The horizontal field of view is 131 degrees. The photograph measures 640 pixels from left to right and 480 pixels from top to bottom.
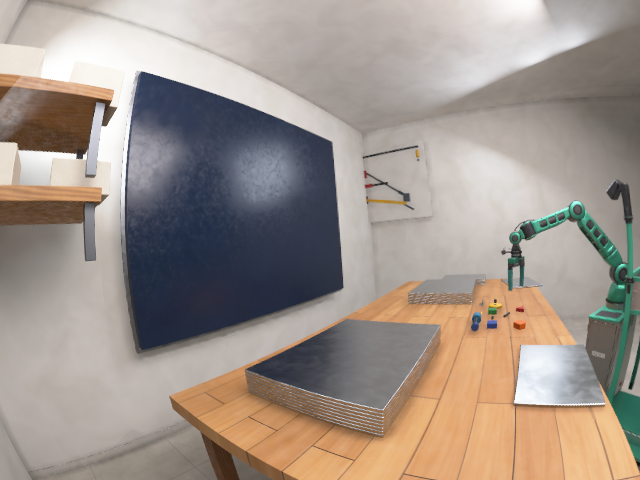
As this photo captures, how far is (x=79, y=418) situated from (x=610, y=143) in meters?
5.820

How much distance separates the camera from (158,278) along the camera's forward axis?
4.652 feet

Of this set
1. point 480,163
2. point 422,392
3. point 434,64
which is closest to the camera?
point 422,392

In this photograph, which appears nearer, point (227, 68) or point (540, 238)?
point (227, 68)

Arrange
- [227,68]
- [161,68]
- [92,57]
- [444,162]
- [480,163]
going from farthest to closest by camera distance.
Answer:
[444,162] > [480,163] > [227,68] > [161,68] > [92,57]

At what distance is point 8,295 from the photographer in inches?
29.62

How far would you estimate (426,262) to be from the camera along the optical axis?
3.742 metres

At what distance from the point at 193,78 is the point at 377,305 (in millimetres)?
2285

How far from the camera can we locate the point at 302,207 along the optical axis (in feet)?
8.485

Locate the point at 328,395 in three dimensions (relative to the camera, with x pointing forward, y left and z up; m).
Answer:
(0.669, -0.023, -0.417)

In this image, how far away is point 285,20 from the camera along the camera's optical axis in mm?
1647

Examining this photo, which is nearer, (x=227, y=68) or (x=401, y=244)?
(x=227, y=68)

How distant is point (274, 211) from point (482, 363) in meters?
1.862

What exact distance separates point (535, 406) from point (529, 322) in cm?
80.8

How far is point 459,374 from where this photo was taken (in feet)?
2.723

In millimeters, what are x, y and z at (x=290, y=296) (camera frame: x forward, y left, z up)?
(2364, 254, -487)

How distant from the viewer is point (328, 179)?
299.5 centimetres

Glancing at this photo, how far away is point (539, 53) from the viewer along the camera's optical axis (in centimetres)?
169.8

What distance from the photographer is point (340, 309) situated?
131.10 inches

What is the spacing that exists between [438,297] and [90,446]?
255.0 cm

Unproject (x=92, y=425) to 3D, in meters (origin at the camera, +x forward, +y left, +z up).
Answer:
(0.996, 1.352, -1.103)

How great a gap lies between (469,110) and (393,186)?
5.288 ft
